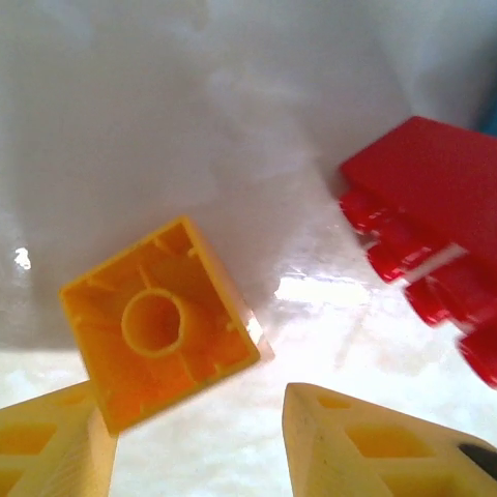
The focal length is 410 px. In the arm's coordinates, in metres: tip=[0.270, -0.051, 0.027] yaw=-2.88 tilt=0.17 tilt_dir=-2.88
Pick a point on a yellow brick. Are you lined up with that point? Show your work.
Yellow brick: at (159, 338)
Where the gripper would land: (191, 351)
Offset right in the picture: about -0.009 m
Offset up in the picture: about 0.020 m
Picture right, in the arm's axes = (cos(yaw), sin(yaw)) = (cos(-2.88), sin(-2.88)) = (-0.966, -0.259)
Picture up, in the arm's axes = (-sin(yaw), cos(yaw)) = (0.259, -0.966)
Move = offset right * picture right + offset up * picture up = -0.009 * (-0.966, -0.259) + 0.020 * (0.259, -0.966) = (0.014, -0.017) m
Target = tip + move = (0.270, -0.051) + (0.014, -0.017) = (0.284, -0.068) m
Length of the move = sqrt(0.014^2 + (-0.017)^2) = 0.022 m
Lined up (within 0.02 m)? 0.022 >= 0.02, so no
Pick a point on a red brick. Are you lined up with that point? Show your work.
Red brick: at (454, 217)
Where the gripper would land: (191, 351)
Offset right in the picture: about 0.034 m
Offset up in the picture: about 0.051 m
Picture right, in the arm's axes = (cos(yaw), sin(yaw)) = (cos(-2.88), sin(-2.88)) = (-0.966, -0.259)
Picture up, in the arm's axes = (-sin(yaw), cos(yaw)) = (0.259, -0.966)
Move = offset right * picture right + offset up * picture up = 0.034 * (-0.966, -0.259) + 0.051 * (0.259, -0.966) = (-0.020, -0.058) m
Target = tip + move = (0.270, -0.051) + (-0.020, -0.058) = (0.250, -0.109) m
Length of the move = sqrt((-0.020)^2 + (-0.058)^2) = 0.061 m
Lined up (within 0.02 m)? 0.061 >= 0.02, so no
